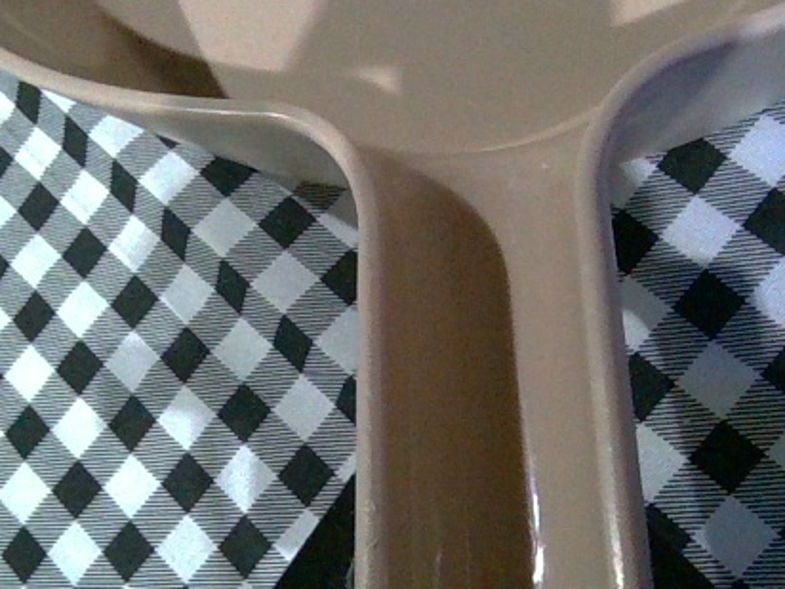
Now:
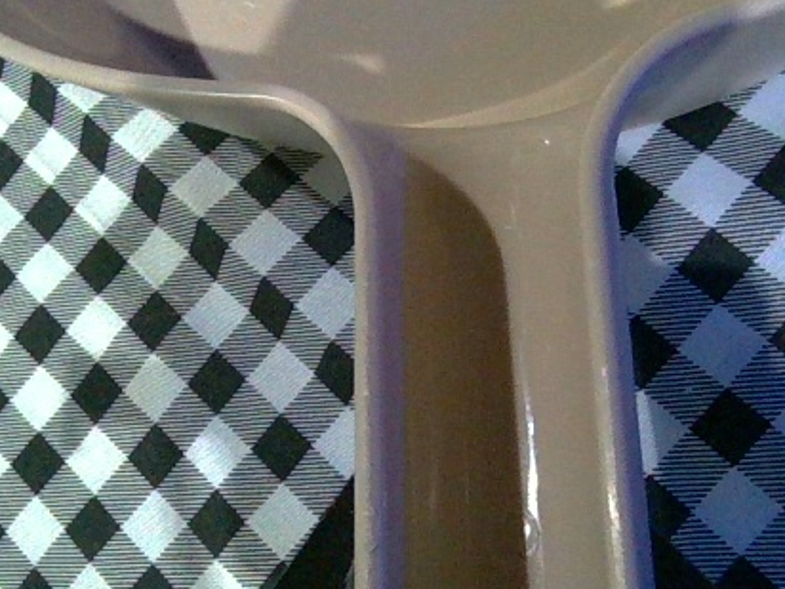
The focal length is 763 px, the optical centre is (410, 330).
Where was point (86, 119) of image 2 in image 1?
[115, 163]
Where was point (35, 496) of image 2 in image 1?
[74, 520]
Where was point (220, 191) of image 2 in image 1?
[240, 232]
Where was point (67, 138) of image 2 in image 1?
[99, 180]
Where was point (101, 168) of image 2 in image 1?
[131, 209]
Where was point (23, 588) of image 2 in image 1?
out of view
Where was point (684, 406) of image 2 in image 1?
[683, 438]
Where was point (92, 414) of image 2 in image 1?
[128, 443]
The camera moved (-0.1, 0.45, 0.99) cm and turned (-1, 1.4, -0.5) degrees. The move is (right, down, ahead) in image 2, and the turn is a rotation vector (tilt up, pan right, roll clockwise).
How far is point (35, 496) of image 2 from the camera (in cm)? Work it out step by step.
In image 1: (74, 520)
Lens distortion: small
Without the rotation = (74, 520) rotated by (1, -1.4, 0.5) degrees = (51, 505)
Parallax in x = 51 − 35 = 16 px
Pixels from centre = 51 − 410 = -359 px
Depth = (focal length × move right − pixels from centre × move ahead) / parallax = (763 × (-0.1) − (-359) × 0.99) / 16 = (-76.3 − (-355.41)) / 16 = 279.11 / 16 = 17.4 cm
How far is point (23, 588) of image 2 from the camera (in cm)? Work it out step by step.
In image 1: out of view, so can't triangulate
Depth by eye ≈ 16.5 cm
